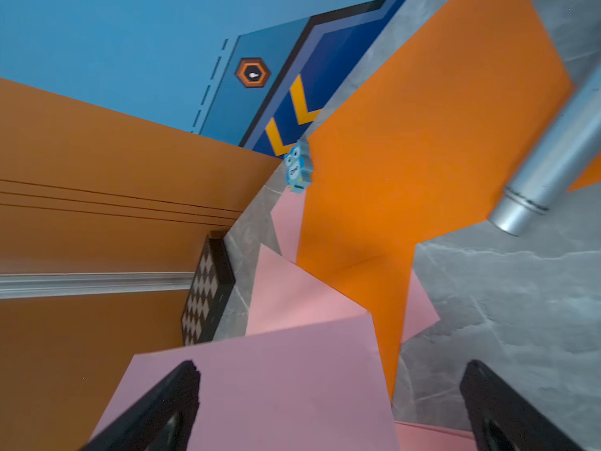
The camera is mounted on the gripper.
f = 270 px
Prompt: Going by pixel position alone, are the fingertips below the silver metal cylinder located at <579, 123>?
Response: yes

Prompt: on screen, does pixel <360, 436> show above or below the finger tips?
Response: below

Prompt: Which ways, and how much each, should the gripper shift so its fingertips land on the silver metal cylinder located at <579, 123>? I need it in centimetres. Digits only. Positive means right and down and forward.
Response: 15.0, -6.4, 11.1

